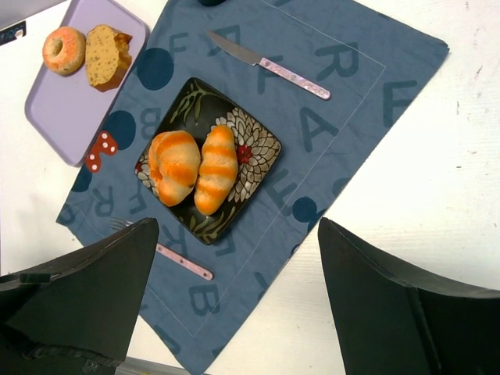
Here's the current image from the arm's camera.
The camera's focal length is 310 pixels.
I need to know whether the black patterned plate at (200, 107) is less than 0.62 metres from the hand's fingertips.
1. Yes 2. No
1

